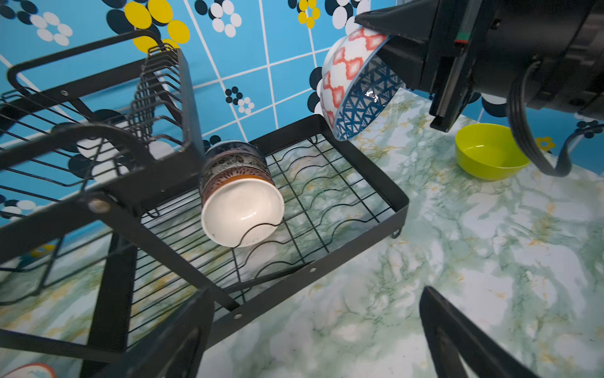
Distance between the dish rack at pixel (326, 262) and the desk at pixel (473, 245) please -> About 21.7 cm.
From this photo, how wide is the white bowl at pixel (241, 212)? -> Probably around 11.3 cm.
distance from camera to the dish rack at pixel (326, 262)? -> About 26.9 cm.
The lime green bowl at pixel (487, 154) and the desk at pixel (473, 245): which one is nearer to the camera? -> That's the desk.
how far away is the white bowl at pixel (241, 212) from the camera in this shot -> 35.9 cm, roughly.
